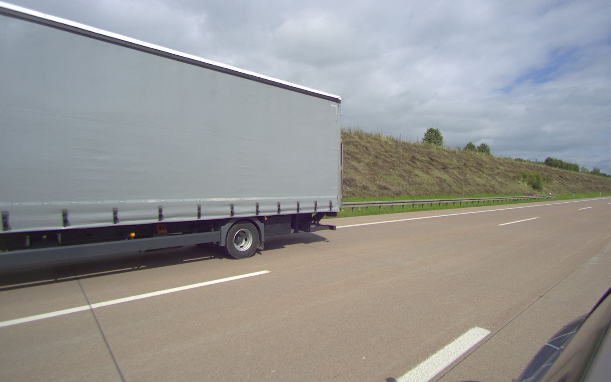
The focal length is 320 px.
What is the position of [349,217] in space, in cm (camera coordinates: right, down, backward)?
(246, 151, -1622)

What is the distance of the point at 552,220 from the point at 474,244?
1009cm

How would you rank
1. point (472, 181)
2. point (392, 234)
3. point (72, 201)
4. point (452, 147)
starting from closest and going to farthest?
point (72, 201) < point (392, 234) < point (472, 181) < point (452, 147)

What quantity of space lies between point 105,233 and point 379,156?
33699 millimetres

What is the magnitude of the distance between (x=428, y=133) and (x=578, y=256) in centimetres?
6390

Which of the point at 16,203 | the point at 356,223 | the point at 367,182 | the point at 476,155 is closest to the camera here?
the point at 16,203

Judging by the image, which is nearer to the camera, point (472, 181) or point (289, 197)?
point (289, 197)

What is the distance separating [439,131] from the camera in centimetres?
6582

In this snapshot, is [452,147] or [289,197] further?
[452,147]

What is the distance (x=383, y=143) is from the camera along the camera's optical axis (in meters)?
42.5

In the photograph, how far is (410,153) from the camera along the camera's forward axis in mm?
43772

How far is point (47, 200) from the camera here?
14.7 feet

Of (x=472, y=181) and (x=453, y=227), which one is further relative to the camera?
(x=472, y=181)

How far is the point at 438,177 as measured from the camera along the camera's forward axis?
39.3 m

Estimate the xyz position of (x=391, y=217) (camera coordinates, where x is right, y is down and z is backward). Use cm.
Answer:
(471, 151, -1644)

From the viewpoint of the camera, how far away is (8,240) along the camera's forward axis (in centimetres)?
279

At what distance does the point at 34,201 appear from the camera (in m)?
4.40

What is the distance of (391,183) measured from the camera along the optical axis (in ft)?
102

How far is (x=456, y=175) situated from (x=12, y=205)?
156 feet

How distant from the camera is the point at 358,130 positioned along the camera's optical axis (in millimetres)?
42261

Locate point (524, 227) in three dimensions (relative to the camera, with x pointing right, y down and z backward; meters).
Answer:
(8.62, 1.49, -12.18)

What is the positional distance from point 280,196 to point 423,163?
128ft

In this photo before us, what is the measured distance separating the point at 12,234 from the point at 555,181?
321 ft
